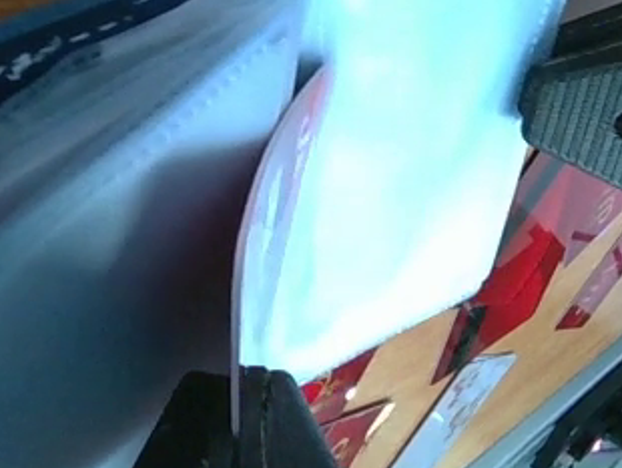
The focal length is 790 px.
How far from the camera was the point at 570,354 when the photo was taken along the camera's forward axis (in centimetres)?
42.0

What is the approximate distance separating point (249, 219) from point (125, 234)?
1.9cm

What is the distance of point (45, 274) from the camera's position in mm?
79

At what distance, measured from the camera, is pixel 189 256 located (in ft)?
0.324

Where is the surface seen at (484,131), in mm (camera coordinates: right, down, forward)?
(32, -19, 147)

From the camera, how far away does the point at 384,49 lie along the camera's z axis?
11.4 centimetres

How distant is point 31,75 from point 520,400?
0.357 m

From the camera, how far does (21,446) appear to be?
89 millimetres

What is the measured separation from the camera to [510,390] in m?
0.363

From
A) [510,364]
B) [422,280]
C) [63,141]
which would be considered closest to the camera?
[63,141]

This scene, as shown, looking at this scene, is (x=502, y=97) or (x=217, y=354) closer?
(x=217, y=354)

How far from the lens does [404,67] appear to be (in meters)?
0.120

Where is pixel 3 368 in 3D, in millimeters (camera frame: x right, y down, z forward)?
(-32, 14, 80)

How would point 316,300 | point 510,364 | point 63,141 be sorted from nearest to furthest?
point 63,141
point 316,300
point 510,364

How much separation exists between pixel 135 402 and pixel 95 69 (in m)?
0.047

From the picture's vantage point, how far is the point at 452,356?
26.3 centimetres

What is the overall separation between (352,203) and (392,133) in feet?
0.044

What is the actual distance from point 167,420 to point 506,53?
3.53 inches

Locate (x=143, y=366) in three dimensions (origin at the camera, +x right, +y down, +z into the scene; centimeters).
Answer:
(-2.2, 1.7, 10.2)

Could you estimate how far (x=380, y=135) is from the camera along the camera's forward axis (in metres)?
0.126

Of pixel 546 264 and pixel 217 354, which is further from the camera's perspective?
pixel 546 264

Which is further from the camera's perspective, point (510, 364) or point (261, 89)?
point (510, 364)

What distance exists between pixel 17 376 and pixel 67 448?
1.9cm
